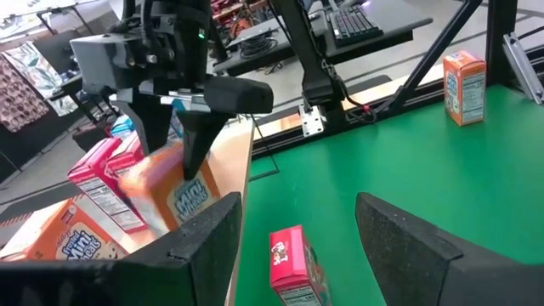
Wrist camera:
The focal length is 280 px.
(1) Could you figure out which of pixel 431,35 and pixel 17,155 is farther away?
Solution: pixel 17,155
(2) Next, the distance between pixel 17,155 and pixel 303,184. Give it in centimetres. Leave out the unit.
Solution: 554.9
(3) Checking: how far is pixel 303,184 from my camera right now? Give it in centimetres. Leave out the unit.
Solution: 57.7
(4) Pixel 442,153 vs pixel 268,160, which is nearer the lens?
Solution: pixel 442,153
